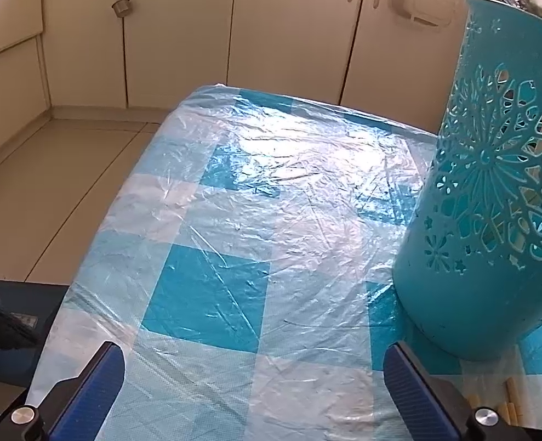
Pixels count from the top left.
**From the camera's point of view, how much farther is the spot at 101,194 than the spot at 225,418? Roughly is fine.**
29 inches

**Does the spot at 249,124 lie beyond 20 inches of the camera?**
no

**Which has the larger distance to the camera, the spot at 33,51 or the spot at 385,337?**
the spot at 33,51

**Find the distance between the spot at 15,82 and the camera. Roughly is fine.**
34 inches

